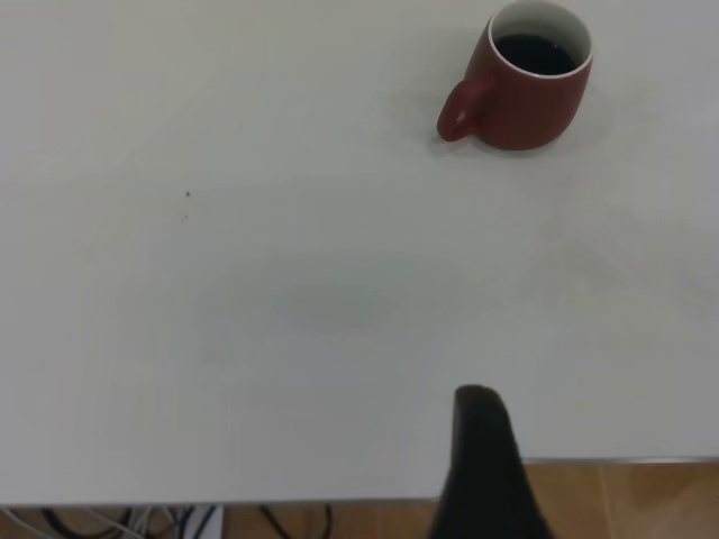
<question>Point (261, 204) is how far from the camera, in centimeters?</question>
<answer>about 53.8 cm</answer>
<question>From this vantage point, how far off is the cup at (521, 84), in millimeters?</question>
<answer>about 492 mm</answer>
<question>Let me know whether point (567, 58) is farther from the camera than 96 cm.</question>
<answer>no</answer>
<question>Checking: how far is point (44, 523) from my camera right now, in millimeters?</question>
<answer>about 1191 mm</answer>
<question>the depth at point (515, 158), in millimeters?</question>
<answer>about 565 mm</answer>
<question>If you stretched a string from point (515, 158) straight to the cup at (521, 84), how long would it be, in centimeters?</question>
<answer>about 8.4 cm</answer>
